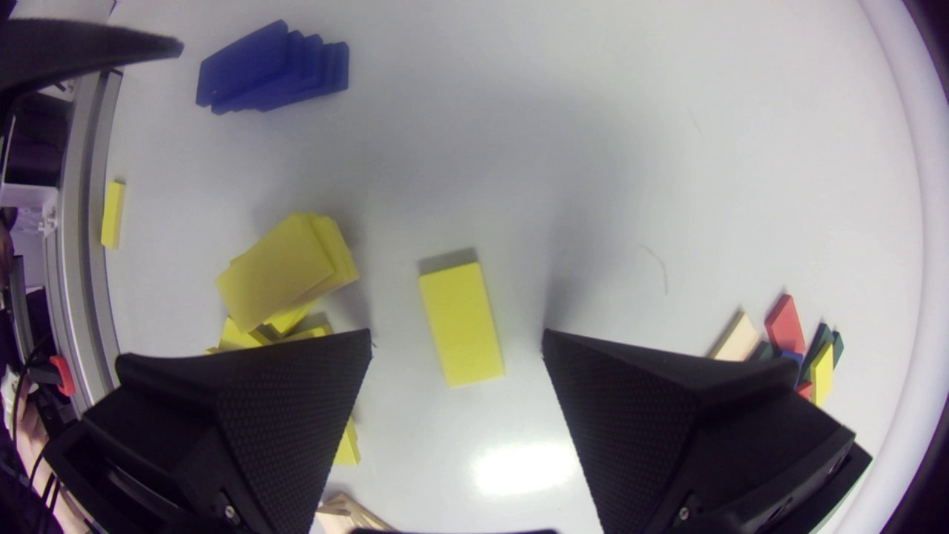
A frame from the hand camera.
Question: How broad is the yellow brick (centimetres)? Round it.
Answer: 2 cm

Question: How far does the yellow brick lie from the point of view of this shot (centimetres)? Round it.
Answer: 11 cm

